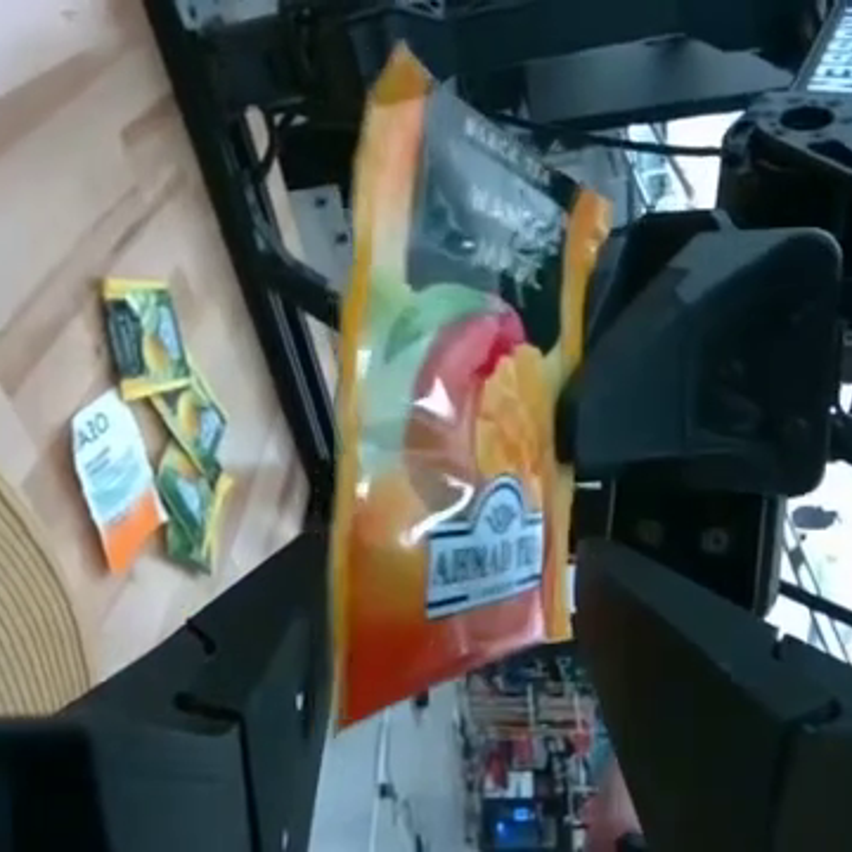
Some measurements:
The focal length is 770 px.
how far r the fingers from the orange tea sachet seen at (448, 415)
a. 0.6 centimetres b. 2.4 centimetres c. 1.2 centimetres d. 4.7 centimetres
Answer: b. 2.4 centimetres
